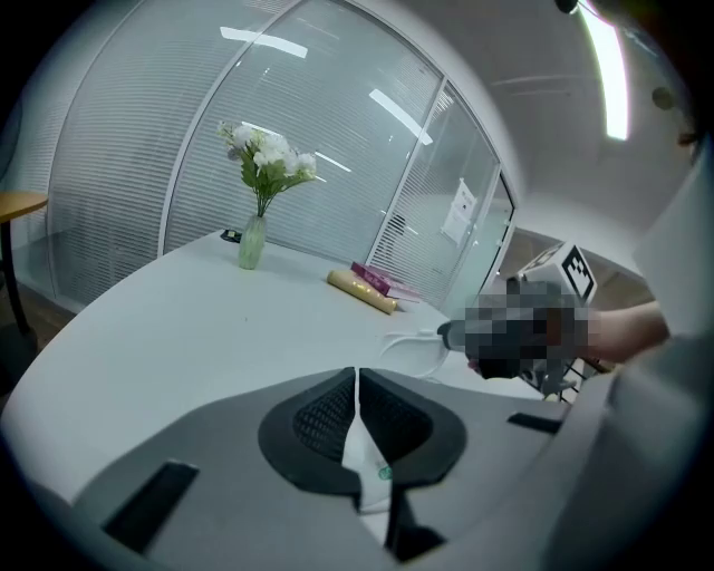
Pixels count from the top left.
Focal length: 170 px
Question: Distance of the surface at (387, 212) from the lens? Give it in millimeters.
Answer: In this image, the depth of the surface at (387, 212) is roughly 970 millimeters.

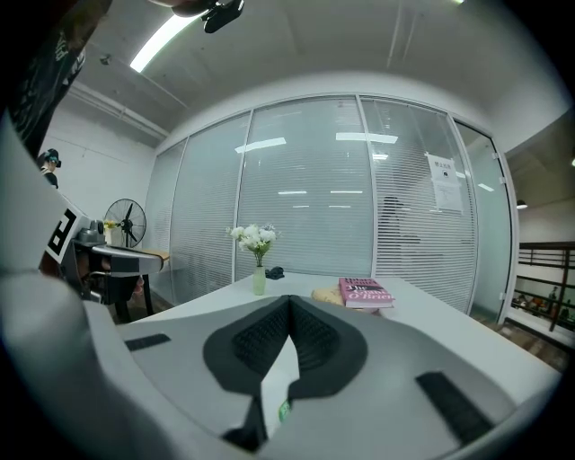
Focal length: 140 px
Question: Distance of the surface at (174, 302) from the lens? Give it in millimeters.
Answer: In this image, the depth of the surface at (174, 302) is roughly 1400 millimeters.

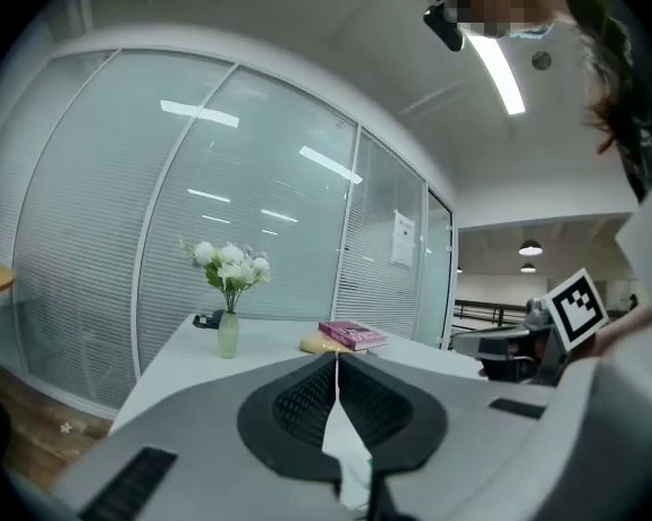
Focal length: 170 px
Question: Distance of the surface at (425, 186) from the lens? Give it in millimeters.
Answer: In this image, the depth of the surface at (425, 186) is roughly 1844 millimeters.

